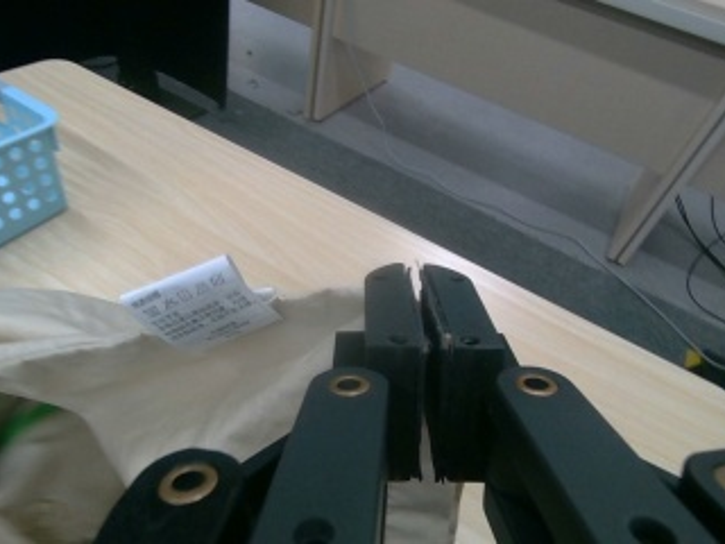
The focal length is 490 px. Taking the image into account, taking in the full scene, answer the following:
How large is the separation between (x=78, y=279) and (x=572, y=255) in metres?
1.55

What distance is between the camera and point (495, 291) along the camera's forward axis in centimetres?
43.9

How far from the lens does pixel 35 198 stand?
384 mm

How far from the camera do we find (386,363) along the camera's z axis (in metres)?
0.08

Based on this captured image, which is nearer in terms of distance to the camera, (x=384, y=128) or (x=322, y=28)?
(x=322, y=28)

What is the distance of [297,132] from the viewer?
6.024ft

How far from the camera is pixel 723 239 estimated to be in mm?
1788

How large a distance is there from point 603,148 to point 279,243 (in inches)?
52.94

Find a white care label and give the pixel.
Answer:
[198,300]

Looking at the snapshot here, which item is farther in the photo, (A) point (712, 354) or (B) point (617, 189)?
(B) point (617, 189)

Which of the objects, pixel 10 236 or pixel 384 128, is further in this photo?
pixel 384 128

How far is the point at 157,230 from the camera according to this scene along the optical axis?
0.42 metres

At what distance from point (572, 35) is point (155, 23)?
117.6cm

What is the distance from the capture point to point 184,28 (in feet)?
4.62

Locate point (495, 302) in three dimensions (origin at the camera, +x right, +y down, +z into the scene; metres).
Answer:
(0.116, 0.027, 0.428)

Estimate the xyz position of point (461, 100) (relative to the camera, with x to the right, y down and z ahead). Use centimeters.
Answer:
(45.5, -78.9, 226.4)

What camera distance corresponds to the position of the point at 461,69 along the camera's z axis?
154.5 cm

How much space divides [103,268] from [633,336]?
143.8 cm
